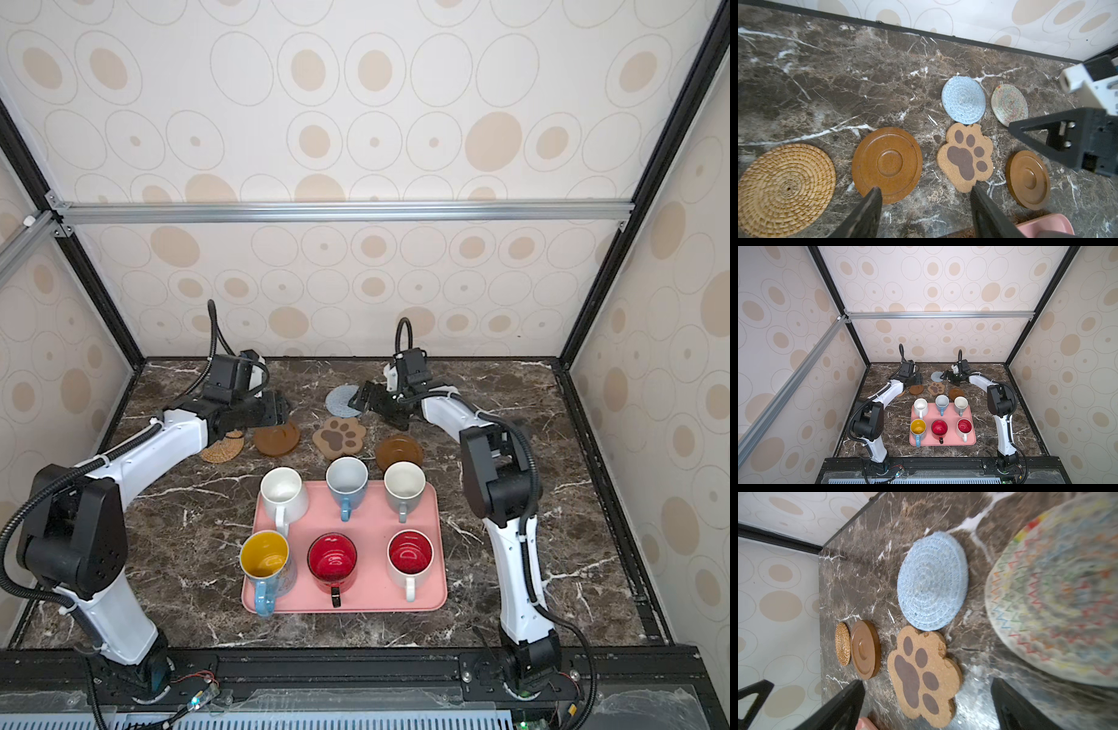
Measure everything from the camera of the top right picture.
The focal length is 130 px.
How far from the camera would you say the pink tray at (x=1046, y=224) is in inches?
10.7
How far from the camera would you say the cream woven coaster at (x=1009, y=107) is in inches?
12.8
How far from the camera would you say the spot at (x=1034, y=78) is in inches?
15.3
How far from the camera would you say the blue-grey woven coaster at (x=963, y=99) is in inches?
11.4
How far from the camera would you say the marble table at (x=840, y=82) is in inches?
9.2
How far from the camera would you say the spot at (x=814, y=122) is in inches?
8.2
Given the spot at (x=977, y=141) and the spot at (x=928, y=203), return the one farther from the camera.
spot at (x=977, y=141)
Quick one: depth of the spot at (x=820, y=61) in inches?
9.2
